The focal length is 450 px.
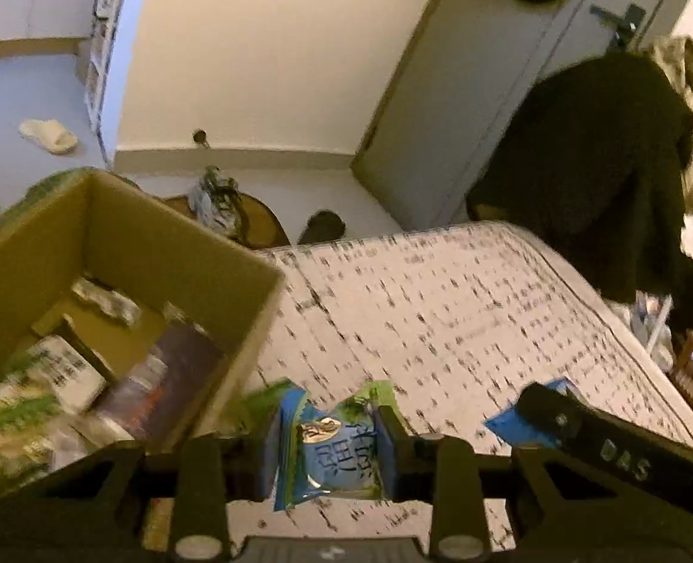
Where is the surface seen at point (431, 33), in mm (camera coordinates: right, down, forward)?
(294, -846, 1340)

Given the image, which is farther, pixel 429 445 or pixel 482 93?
pixel 482 93

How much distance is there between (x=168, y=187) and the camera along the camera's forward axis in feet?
3.89

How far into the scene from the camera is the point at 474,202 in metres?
0.77

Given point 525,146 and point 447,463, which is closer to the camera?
point 447,463

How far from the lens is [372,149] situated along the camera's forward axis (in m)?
1.63

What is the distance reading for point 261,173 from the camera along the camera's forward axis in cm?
143.1

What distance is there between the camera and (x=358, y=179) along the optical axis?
168.1 cm

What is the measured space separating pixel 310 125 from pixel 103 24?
0.81 m

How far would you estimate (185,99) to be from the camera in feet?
3.73

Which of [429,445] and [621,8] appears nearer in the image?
[429,445]

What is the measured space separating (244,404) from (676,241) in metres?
0.71

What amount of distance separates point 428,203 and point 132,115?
3.145 ft

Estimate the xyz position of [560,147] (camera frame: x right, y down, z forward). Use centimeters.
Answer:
(33.0, -21.1, 61.7)

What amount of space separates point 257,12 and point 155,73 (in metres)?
0.32

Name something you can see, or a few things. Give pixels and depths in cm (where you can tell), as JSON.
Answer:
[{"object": "patterned bed", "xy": [486, 316], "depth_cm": 46.5}, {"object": "light-blue snack packet", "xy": [332, 452], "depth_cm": 12.5}, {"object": "cardboard box", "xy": [227, 342]}]

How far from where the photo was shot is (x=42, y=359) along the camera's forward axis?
210mm

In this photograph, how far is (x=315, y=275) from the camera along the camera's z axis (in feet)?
1.32
